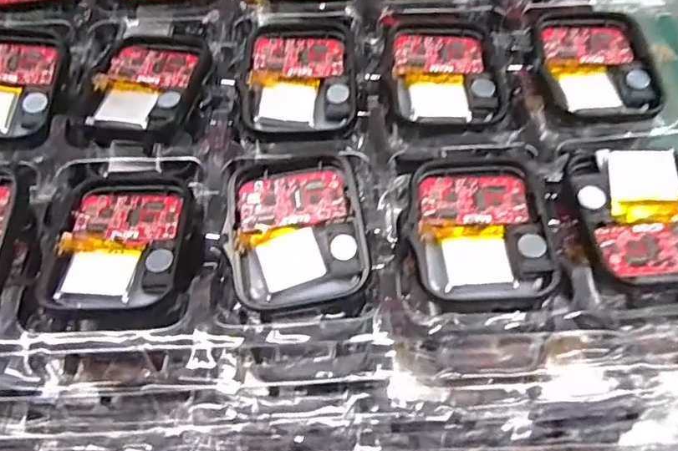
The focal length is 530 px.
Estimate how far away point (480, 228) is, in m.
0.146
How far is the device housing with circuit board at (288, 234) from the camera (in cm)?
14.9
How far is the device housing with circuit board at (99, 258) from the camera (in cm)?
15.0
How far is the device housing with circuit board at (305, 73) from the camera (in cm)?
17.9
